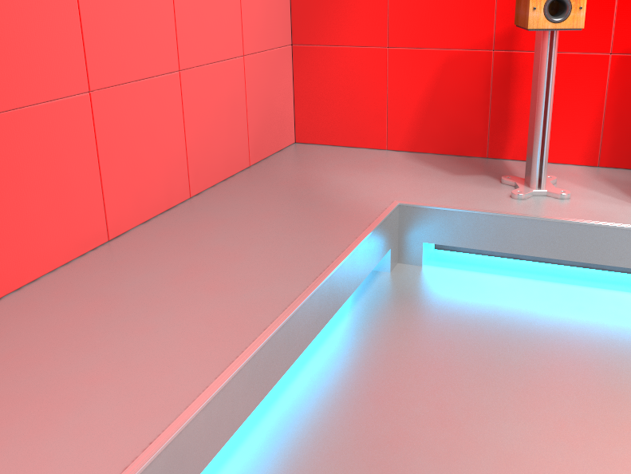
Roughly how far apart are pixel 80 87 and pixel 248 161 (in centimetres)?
114

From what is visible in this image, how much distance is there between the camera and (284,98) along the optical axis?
11.5ft

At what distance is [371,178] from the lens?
3044 millimetres

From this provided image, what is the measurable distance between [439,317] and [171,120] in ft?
4.00

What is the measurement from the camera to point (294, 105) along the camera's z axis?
11.9ft

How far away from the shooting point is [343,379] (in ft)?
6.66

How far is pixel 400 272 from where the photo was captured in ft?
8.91

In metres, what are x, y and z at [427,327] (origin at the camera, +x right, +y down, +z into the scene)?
(0.36, 0.29, 2.30)

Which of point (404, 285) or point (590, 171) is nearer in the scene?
point (404, 285)

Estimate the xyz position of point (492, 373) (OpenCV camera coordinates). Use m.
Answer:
(0.51, 0.39, 2.03)

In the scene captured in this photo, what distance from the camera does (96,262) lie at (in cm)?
224

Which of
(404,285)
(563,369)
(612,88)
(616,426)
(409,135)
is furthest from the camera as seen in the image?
(409,135)

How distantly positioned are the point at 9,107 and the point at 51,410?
2.91ft

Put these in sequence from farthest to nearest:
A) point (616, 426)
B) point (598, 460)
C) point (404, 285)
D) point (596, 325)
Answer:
point (404, 285) → point (596, 325) → point (616, 426) → point (598, 460)

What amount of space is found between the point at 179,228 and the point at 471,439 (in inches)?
49.8

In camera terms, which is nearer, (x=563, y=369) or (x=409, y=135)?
(x=563, y=369)

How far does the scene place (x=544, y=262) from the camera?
277cm

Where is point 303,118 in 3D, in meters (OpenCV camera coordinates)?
(-0.06, -0.61, 3.62)

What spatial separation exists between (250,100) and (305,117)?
0.49 m

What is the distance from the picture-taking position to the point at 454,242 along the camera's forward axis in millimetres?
2678

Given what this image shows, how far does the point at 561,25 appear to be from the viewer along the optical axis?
8.19 feet

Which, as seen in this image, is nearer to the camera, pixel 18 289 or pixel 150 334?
pixel 150 334

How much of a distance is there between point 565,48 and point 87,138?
6.65 feet
